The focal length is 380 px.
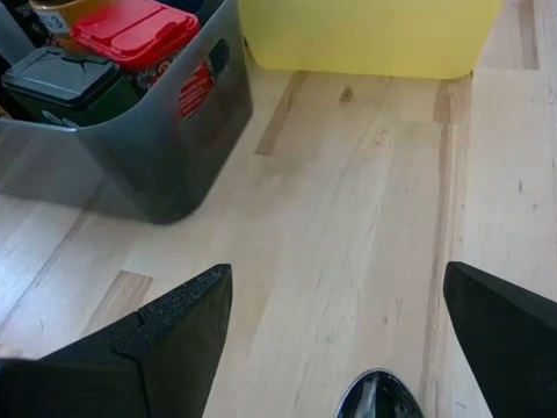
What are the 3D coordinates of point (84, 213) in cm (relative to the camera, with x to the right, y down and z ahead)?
(-12.1, 0.3, 24.3)

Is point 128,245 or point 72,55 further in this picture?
point 128,245

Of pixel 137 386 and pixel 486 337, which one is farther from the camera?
pixel 486 337

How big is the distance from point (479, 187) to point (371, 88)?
108 millimetres

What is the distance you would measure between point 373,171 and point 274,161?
6.2cm

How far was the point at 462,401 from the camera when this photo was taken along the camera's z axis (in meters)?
0.142

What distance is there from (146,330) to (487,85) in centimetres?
26.6

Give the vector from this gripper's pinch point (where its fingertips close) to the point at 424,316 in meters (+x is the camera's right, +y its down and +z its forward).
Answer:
(0.048, 0.028, 0.057)

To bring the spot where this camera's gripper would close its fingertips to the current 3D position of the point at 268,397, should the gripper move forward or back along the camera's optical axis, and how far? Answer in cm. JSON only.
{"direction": "forward", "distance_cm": 5.0}

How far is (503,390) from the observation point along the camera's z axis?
0.076 metres

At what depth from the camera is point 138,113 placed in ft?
0.555

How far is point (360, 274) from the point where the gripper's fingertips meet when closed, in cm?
7.9

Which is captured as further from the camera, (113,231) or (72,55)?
(113,231)

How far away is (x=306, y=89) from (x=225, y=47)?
0.260 ft

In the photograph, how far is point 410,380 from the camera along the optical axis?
15.1 centimetres

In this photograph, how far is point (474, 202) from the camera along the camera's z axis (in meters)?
0.195

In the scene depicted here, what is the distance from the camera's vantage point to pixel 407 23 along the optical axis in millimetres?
230

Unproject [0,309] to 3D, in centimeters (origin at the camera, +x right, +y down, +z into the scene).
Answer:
(-14.9, 5.4, 21.1)

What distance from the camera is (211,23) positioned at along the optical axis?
199 millimetres

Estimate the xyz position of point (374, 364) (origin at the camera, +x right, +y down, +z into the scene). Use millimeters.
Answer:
(41, 66, 158)

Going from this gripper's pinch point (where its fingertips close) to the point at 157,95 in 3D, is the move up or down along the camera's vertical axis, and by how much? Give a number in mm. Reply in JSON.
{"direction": "up", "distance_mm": 72}

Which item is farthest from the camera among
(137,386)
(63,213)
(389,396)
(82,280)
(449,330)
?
(63,213)

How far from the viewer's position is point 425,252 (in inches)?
7.22

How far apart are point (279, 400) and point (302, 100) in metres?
0.196

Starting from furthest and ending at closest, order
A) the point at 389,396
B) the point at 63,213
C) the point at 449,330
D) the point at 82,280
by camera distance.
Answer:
the point at 63,213
the point at 82,280
the point at 449,330
the point at 389,396

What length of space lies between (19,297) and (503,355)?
9.23 inches

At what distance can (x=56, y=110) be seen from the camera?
0.183 m
